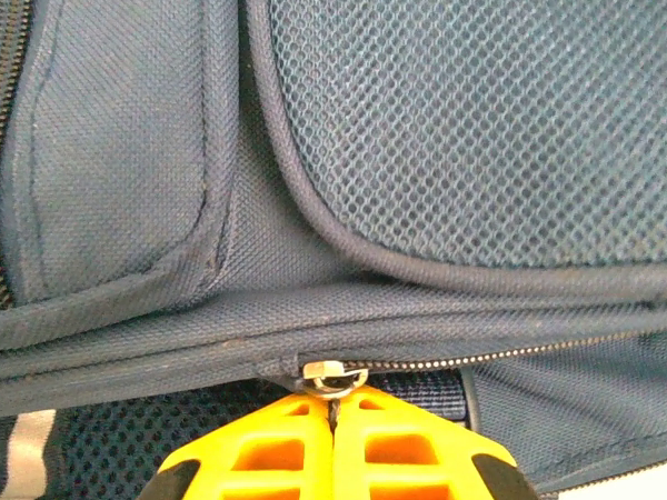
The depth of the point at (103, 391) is 81 millimeters.
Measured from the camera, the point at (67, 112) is 81 millimeters away.
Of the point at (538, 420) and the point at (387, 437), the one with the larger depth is the point at (538, 420).
